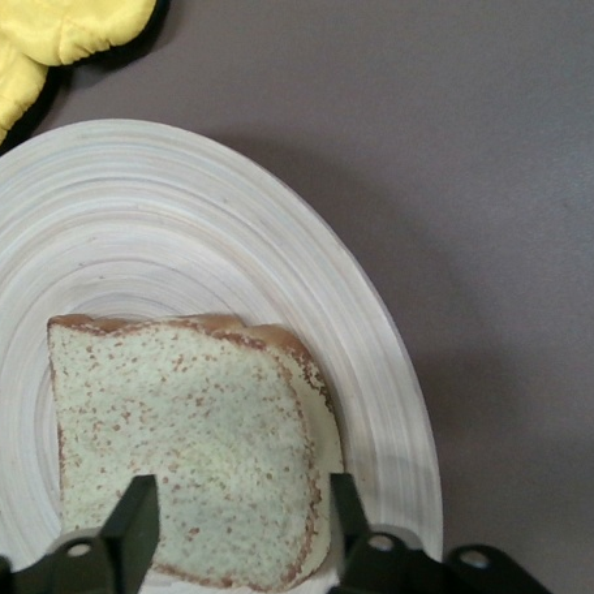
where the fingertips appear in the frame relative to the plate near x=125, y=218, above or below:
below
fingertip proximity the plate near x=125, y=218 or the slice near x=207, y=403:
slice
